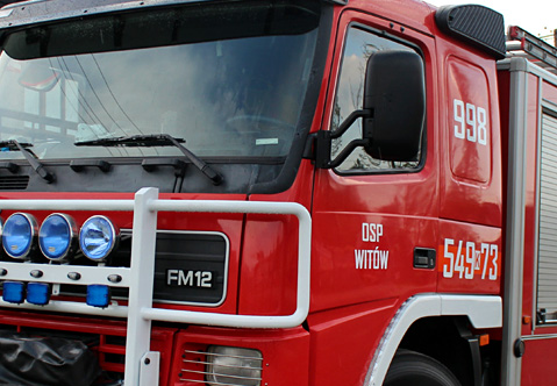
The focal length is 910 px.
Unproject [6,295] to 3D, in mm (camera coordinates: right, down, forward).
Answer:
(-1272, 482, 4284)

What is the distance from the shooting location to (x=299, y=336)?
389 cm

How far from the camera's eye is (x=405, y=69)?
409 cm

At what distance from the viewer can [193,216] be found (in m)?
4.04

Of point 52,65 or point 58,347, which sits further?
point 52,65

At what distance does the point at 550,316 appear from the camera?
5.95 meters

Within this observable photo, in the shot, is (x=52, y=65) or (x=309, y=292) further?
(x=52, y=65)

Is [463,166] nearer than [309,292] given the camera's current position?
No

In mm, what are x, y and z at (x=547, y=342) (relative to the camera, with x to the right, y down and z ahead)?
(1746, 971, 5863)

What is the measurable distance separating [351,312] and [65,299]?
4.39 ft

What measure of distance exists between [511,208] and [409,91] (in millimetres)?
1804

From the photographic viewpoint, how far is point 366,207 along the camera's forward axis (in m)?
4.37

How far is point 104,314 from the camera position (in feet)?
13.4

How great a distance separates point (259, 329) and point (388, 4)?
188 centimetres

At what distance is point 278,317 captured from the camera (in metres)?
3.80

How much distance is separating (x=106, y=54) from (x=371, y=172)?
1.51m

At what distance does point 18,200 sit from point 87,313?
696mm

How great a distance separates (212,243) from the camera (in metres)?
4.00

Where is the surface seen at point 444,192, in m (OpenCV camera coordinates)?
(0.90, 0.00, 4.91)

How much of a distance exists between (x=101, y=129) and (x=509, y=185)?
2.55 meters

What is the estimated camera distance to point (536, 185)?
230 inches
